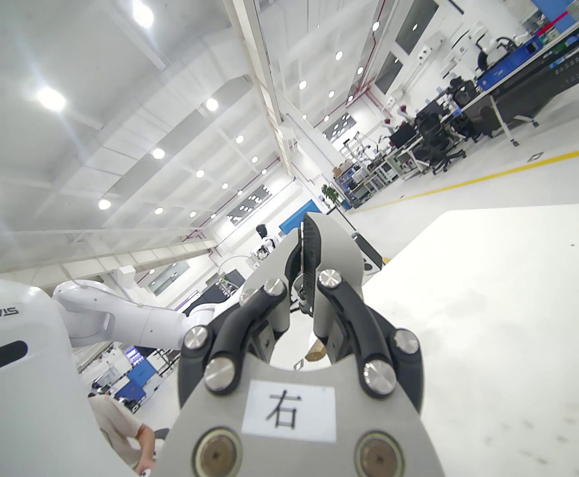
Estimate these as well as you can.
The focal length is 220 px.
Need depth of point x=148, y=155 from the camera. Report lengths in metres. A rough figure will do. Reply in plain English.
I'd estimate 3.4 meters.

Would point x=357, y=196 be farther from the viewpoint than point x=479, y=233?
Yes

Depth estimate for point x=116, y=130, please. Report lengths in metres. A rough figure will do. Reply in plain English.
It's roughly 2.7 meters from the lens.

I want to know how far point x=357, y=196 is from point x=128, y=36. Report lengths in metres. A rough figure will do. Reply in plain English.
5.4 meters or so.

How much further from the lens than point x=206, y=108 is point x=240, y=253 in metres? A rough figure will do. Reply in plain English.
2.4 meters more distance.

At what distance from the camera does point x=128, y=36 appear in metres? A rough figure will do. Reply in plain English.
I'd estimate 2.0 meters.

